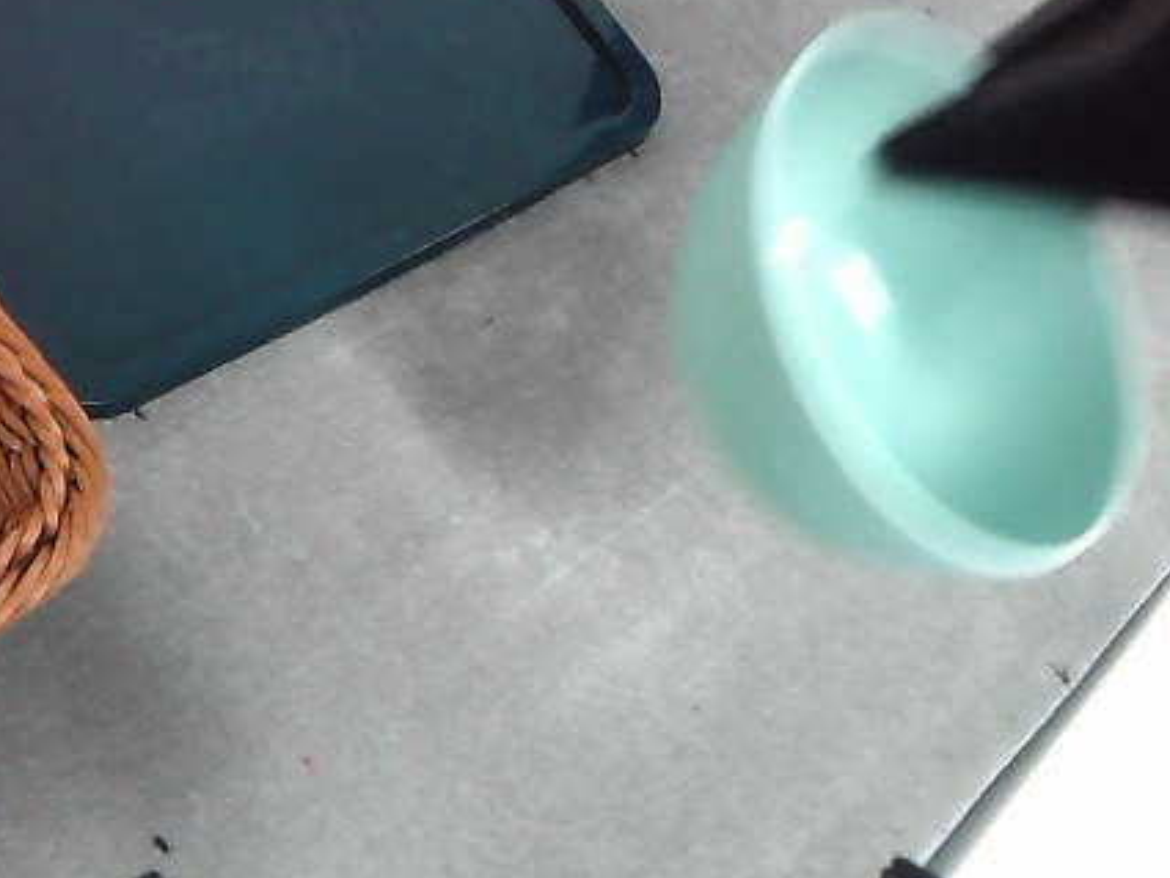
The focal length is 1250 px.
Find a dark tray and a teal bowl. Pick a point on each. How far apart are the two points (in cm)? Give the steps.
Dark tray: at (185, 144), depth ≈ 39.0 cm
Teal bowl: at (907, 350), depth ≈ 32.9 cm
Difference in the image plane ≈ 22.0 cm
Depth difference = 39.0 − 32.9 = 6.1 cm
Distance = √(difference in the image plane² + depth difference²) = √(22.0² + 6.1²) = 22.8 cm
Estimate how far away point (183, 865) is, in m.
0.320
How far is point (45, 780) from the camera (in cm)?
31.5
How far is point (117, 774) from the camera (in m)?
0.321
